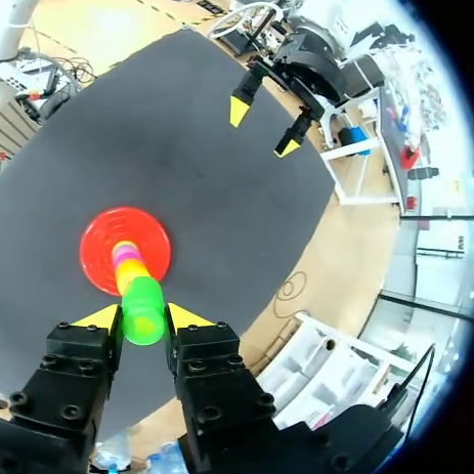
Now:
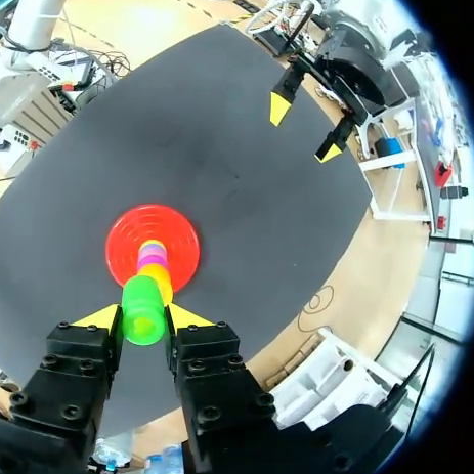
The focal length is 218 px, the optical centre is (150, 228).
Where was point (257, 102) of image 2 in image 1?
[218, 105]
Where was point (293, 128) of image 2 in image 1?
[253, 127]
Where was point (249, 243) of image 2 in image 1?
[216, 237]
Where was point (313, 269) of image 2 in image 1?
[282, 257]
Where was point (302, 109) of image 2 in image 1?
[262, 107]
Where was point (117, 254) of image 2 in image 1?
[91, 258]
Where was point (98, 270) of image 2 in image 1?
[75, 275]
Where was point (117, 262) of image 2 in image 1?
[92, 265]
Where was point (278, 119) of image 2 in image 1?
[238, 121]
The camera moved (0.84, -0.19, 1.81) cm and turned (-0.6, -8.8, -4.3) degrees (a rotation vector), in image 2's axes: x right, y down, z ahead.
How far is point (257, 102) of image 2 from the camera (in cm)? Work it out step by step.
Same point in image 1: (218, 105)
Lens distortion: too large to triangulate
Depth ≈ 37.5 cm
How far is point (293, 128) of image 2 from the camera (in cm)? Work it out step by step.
Same point in image 1: (253, 127)
Lens distortion: too large to triangulate
Depth ≈ 37.5 cm
